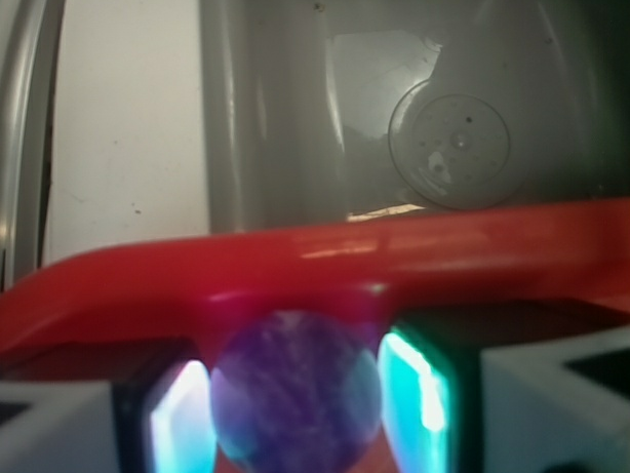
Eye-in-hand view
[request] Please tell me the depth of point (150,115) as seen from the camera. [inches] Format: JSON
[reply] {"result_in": 3.3}
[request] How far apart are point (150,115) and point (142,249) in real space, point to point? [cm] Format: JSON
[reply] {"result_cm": 4.2}
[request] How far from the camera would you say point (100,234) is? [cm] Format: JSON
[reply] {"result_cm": 7.9}
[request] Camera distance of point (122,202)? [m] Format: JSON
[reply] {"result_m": 0.080}
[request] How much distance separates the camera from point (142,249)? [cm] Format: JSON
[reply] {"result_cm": 5.9}
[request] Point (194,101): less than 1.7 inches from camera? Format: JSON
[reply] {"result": false}
